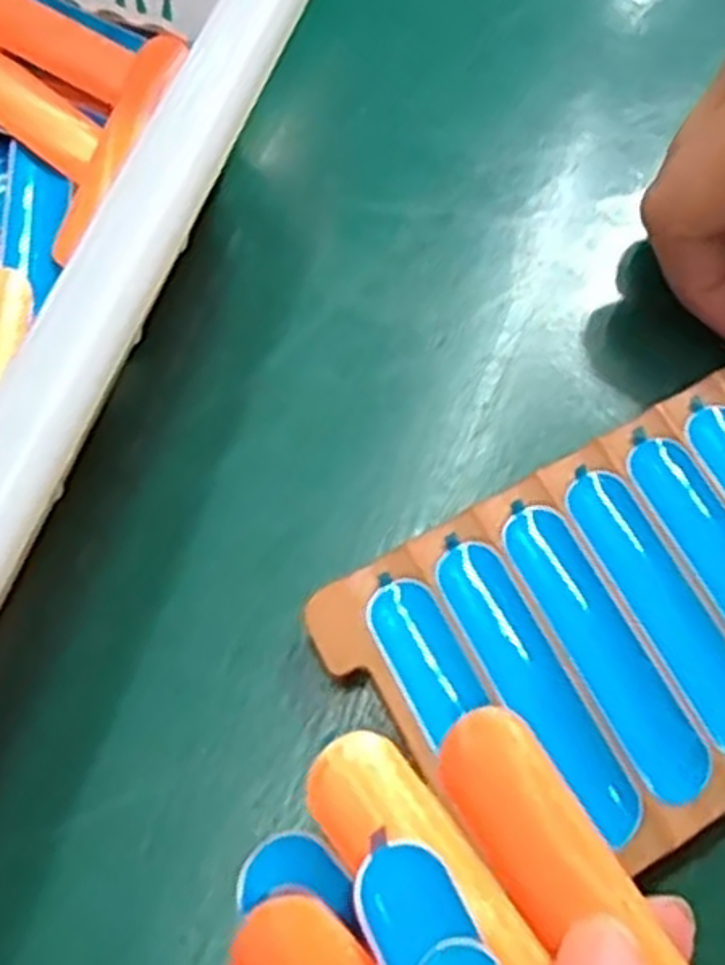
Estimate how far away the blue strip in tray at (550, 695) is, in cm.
20.2
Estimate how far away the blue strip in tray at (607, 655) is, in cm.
20.6
